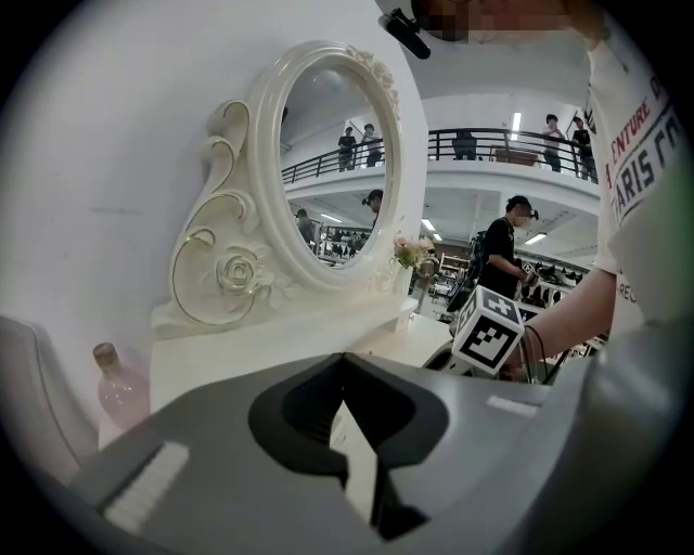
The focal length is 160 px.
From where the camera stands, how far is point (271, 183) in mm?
205

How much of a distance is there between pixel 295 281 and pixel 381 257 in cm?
34.2

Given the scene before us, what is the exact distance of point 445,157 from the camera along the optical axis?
2823 mm

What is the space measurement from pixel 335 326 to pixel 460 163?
3763 mm

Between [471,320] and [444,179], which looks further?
[444,179]

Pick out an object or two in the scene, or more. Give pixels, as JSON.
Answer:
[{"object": "ornate oval mirror", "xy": [338, 163]}]

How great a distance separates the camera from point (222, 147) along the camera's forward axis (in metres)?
0.14

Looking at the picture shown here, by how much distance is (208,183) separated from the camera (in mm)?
161

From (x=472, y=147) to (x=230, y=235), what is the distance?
4.33 metres

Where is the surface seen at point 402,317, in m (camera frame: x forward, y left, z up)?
(0.535, -0.198, -0.146)

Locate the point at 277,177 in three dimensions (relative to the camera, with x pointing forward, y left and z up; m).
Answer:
(0.208, 0.099, 0.142)

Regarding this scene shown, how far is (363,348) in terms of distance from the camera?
1.321ft

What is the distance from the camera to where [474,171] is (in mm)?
2242

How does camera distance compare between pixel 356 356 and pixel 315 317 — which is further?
pixel 315 317

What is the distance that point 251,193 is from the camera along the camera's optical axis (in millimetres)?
194

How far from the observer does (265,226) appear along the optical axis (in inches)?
8.74

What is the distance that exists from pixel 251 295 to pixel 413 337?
1.672ft

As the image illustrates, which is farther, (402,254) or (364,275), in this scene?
(402,254)
